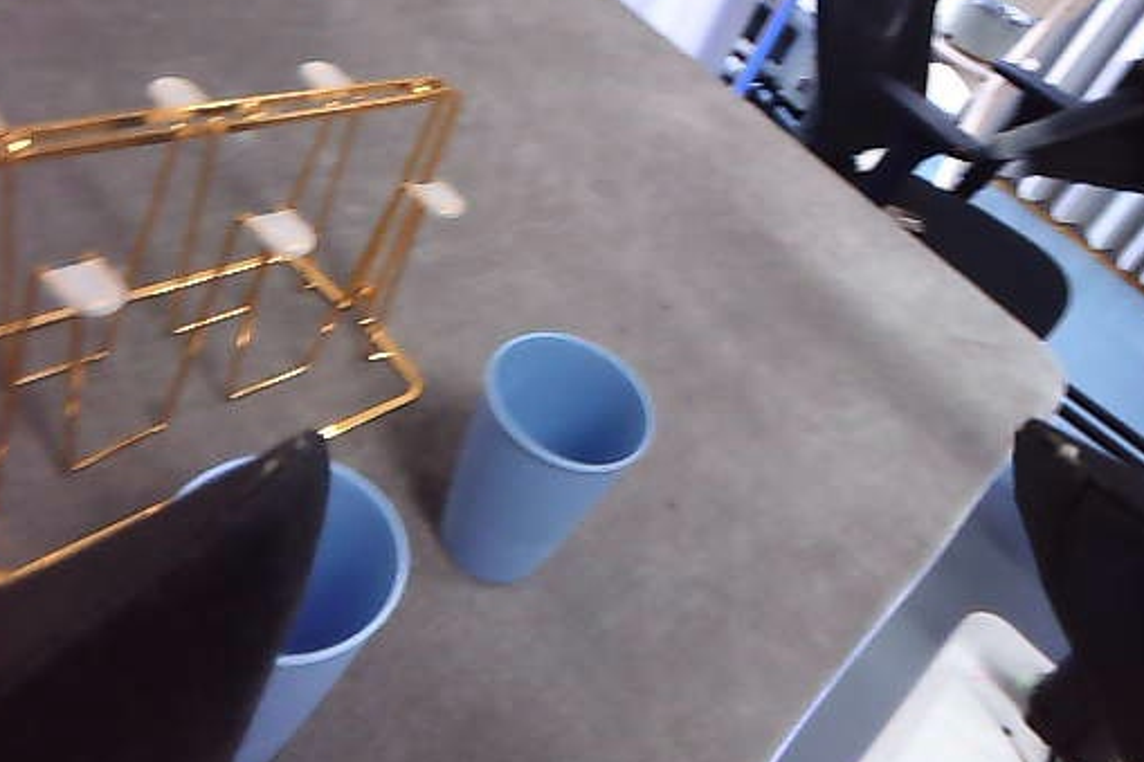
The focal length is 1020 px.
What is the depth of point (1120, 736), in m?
0.110
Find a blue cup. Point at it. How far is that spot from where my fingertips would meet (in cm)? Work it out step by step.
Where the fingertips would meet: pixel (672, 459), depth ≈ 13.3 cm
Blue cup: pixel (558, 425), depth ≈ 51.0 cm
Forward = object depth - fingertip depth = 51.0 - 13.3 = 37.7 cm
Right of the fingertips ≈ -5.7 cm
Down from the fingertips ≈ 6.0 cm
Distance = sqrt(forward^2 + right^2 + down^2) = sqrt(37.7^2 + (-5.7)^2 + 6.0^2) = 38.6 cm
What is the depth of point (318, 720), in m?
0.420
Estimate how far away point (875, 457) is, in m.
0.722
